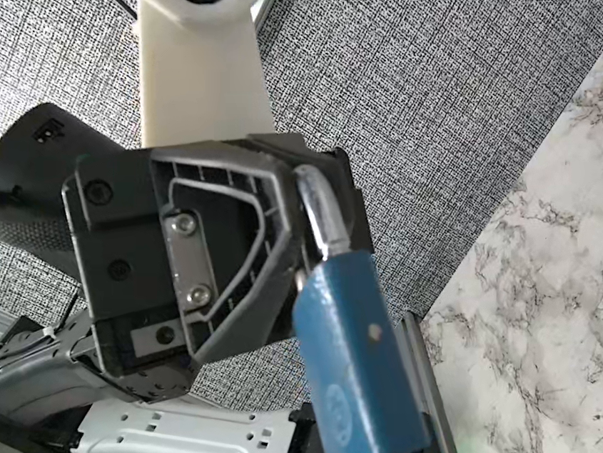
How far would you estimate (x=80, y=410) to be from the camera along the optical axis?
1.511ft

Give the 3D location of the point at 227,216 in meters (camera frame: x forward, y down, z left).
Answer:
(0.160, -0.002, 0.021)

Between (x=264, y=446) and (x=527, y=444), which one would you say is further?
(x=264, y=446)

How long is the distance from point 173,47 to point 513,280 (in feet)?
1.397

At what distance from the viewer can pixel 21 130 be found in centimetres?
24.1

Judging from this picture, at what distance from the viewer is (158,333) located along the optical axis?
0.583 feet

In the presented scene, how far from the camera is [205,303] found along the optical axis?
158 millimetres

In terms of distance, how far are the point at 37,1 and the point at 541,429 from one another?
698 mm

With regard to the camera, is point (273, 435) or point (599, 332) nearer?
point (599, 332)

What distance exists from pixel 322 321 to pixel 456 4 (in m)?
0.632

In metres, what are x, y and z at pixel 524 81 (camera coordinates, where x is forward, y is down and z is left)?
(0.625, -0.191, -0.310)

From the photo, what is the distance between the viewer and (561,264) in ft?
1.376

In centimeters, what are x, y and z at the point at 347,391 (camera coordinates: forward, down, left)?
(7.8, 2.5, -0.8)

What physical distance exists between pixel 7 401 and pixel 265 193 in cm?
38.1

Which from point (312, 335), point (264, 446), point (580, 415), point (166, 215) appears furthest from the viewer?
point (264, 446)

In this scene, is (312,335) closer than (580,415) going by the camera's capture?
Yes

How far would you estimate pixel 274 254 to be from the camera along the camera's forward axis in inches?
4.47

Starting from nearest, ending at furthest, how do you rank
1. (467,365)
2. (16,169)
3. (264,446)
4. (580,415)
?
1. (16,169)
2. (580,415)
3. (264,446)
4. (467,365)

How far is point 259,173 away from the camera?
4.53 inches

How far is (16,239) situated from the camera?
0.251 metres

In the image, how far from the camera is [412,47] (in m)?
0.631

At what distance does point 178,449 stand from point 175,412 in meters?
0.033

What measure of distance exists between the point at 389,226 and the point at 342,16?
0.884ft
